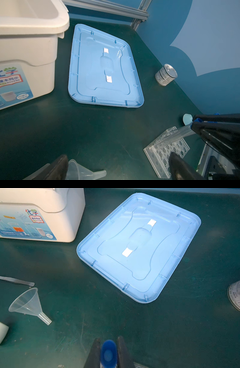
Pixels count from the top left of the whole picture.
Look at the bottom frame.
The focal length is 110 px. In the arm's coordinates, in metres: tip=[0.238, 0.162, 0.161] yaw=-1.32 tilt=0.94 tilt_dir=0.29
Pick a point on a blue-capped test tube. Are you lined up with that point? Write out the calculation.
Blue-capped test tube: at (108, 356)
Going straight down, the gripper lands at: (105, 342)
Offset right in the image ≈ 0.003 m
Offset up in the image ≈ -0.008 m
Image right, in the arm's axes = (cos(yaw), sin(yaw)) = (cos(-1.32), sin(-1.32)) = (0.248, -0.969)
Image up, in the arm's axes = (-sin(yaw), cos(yaw)) = (0.969, 0.248)
Move = offset right × image right + offset up × image up = 0.003 × (0.248, -0.969) + (-0.008) × (0.969, 0.248) = (-0.007, -0.005) m
Target = tip + move = (0.238, 0.162) + (-0.007, -0.005) = (0.231, 0.157) m
Length of the move = √((-0.007)² + (-0.005)²) = 0.009 m
Lined up (within 0.02 m)? 0.009 < 0.02, so yes
